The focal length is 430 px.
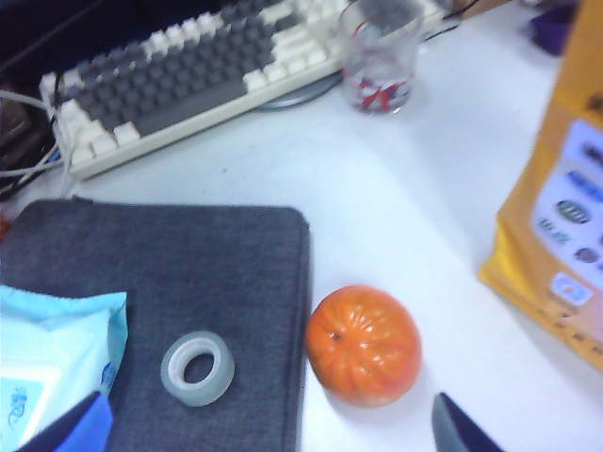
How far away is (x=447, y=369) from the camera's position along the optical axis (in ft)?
1.024

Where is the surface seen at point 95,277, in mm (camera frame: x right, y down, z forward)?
(-178, 42, 357)

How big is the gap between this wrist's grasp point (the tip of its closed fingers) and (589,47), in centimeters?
16.3

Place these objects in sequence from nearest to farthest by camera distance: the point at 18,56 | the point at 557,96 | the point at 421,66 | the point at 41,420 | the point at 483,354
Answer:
the point at 557,96
the point at 41,420
the point at 483,354
the point at 18,56
the point at 421,66

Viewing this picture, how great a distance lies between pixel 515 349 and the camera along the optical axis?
1.035ft

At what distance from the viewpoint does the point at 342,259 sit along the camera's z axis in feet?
1.214

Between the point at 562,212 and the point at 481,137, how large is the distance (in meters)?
0.232

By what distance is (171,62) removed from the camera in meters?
0.463

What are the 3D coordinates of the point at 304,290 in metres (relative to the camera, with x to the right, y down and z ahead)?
(-0.004, 0.051, 0.340)

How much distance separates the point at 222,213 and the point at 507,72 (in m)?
0.351

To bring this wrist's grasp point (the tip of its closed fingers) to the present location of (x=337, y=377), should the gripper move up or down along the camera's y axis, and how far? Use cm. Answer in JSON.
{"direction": "down", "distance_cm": 5.4}

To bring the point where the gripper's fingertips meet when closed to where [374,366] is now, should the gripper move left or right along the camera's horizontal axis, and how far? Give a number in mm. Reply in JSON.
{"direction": "right", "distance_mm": 48}

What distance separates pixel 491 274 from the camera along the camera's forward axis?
330mm

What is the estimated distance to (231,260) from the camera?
35.2cm

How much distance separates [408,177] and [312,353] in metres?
0.210

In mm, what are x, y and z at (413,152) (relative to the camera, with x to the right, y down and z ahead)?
(104, -75, 429)

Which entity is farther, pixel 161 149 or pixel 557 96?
pixel 161 149

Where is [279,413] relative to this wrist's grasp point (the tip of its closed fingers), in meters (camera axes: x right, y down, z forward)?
(-0.011, 0.086, 0.190)

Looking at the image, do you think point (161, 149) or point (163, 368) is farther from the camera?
point (161, 149)

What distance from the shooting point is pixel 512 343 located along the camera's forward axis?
31.8cm

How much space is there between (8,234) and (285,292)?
0.850 ft

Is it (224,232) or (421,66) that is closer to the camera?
(224,232)

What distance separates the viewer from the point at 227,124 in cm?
47.6

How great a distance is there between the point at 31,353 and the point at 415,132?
380 mm

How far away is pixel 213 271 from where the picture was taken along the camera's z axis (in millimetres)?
348

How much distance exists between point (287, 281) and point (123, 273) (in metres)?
0.138

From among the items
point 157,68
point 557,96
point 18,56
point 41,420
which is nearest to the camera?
point 557,96
